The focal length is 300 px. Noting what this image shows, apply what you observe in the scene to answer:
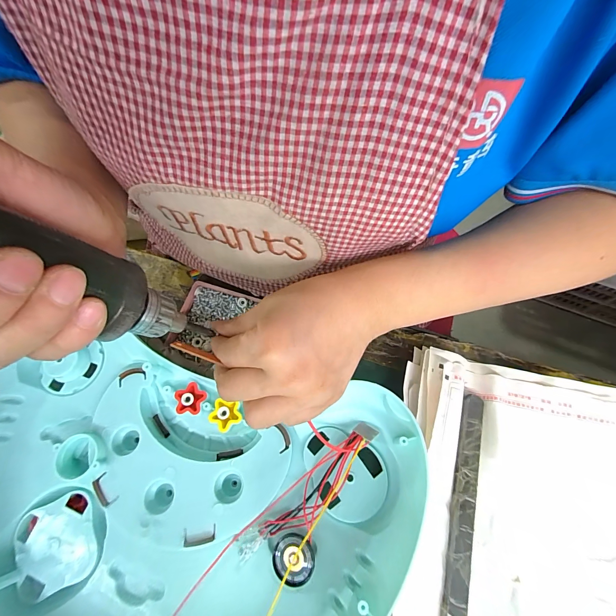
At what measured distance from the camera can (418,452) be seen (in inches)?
8.06

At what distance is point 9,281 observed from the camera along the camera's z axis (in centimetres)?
10.0

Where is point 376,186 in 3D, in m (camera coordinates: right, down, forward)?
(0.034, -0.059, 0.147)

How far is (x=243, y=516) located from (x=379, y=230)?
0.214 m

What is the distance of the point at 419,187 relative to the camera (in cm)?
14.8

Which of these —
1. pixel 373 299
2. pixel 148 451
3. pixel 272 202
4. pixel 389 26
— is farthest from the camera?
pixel 148 451

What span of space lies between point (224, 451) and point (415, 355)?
18.9 centimetres

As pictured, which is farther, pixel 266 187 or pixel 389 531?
pixel 389 531

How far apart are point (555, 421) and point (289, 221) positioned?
0.912 ft

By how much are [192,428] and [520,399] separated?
0.940ft

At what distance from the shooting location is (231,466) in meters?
0.225

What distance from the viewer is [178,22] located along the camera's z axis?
113mm

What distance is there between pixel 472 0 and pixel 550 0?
24 millimetres

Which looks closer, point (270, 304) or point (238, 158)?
point (238, 158)

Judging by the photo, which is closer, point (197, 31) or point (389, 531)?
point (197, 31)

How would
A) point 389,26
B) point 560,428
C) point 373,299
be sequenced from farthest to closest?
point 560,428 → point 373,299 → point 389,26

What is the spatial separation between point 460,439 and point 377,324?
0.474 feet

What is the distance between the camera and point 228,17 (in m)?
0.108

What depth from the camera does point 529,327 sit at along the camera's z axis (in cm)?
103.6

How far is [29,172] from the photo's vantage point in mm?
125

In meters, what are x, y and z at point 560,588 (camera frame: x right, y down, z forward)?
(0.180, 0.201, 0.216)

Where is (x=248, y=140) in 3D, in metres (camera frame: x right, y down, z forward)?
(-0.028, -0.078, 0.141)

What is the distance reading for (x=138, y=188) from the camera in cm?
17.8
